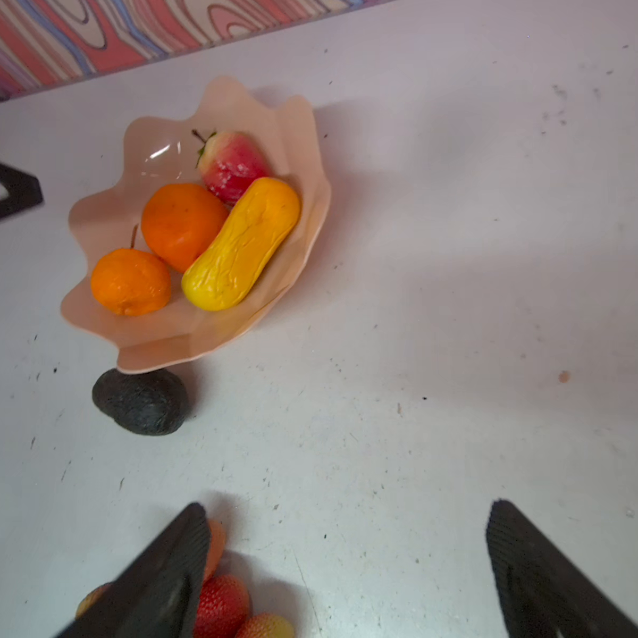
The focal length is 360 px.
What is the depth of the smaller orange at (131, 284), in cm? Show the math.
Actual size ≈ 5.4 cm
Edge pixels: (131, 248), (131, 315)
Size in the image = 315 - 248 = 67 px
Distance = focal length × actual size / size in the image = 360 × 5.4 / 67 = 29.0 cm
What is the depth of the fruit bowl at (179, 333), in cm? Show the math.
Actual size ≈ 23.4 cm
Edge pixels: (114, 344), (278, 107)
Size in the image = √((278 - 114)² + (344 - 107)²) = 288 px
Distance = focal length × actual size / size in the image = 360 × 23.4 / 288 = 29.2 cm
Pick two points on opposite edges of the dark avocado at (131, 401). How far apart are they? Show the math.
Actual size ≈ 8.1 cm
Edge pixels: (93, 401), (189, 402)
Size in the image = √((189 - 93)² + (402 - 401)²) = 96 px
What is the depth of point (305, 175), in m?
0.304
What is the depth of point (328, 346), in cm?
29.2
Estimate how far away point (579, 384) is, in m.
0.233
